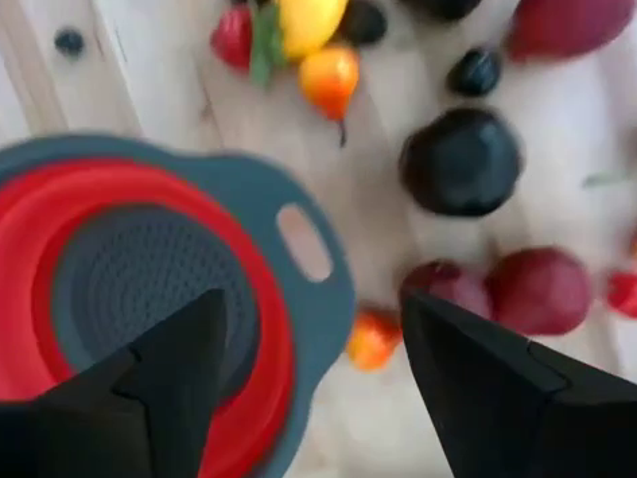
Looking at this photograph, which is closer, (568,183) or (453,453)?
(453,453)

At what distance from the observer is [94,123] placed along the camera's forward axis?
0.251 m

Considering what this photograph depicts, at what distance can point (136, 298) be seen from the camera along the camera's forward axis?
0.846ft

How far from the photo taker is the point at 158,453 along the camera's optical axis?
0.201ft

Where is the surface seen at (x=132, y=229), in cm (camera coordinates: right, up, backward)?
(-11.1, 0.6, -25.2)

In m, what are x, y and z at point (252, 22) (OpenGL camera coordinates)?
(-0.033, 0.109, -0.217)

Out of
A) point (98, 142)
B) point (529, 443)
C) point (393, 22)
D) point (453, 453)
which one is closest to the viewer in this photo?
point (529, 443)

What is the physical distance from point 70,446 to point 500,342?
66mm

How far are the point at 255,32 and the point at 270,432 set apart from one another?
0.647ft

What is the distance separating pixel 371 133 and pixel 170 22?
0.130 metres

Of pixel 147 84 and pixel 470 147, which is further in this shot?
pixel 147 84

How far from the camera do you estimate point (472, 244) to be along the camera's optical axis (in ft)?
0.820

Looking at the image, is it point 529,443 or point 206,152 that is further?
point 206,152

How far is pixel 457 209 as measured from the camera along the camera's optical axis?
0.209m

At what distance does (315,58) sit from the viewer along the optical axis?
21.9 cm

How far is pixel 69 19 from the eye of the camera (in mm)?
244

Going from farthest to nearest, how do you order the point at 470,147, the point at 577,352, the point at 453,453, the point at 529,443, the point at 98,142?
the point at 577,352, the point at 470,147, the point at 98,142, the point at 453,453, the point at 529,443

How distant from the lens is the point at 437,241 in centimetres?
25.1

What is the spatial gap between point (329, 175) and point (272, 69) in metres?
0.066

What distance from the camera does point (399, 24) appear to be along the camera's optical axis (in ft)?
0.774

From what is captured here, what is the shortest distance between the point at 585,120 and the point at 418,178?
100mm

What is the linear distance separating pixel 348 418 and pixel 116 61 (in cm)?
25.3

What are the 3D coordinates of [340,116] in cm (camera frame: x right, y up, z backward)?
(1.1, 6.5, -23.4)
